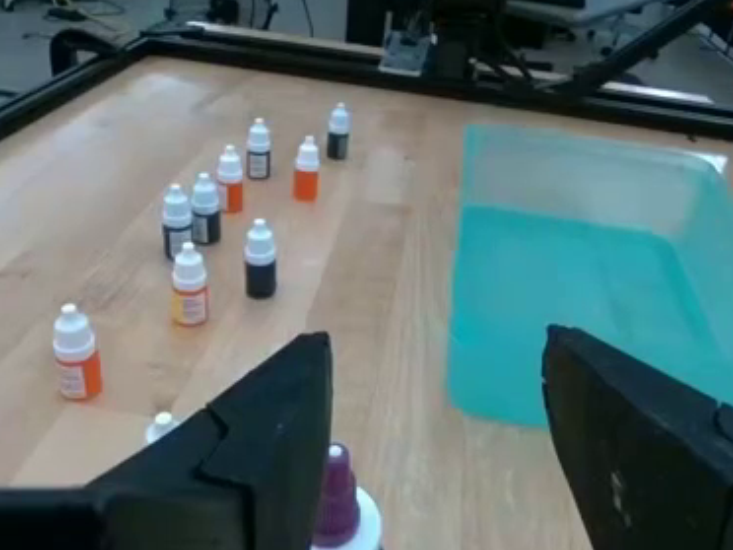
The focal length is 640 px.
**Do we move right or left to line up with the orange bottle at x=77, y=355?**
Left.

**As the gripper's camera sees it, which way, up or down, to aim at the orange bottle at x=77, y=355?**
Down.

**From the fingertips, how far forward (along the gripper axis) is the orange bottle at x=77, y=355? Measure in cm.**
16.3cm.

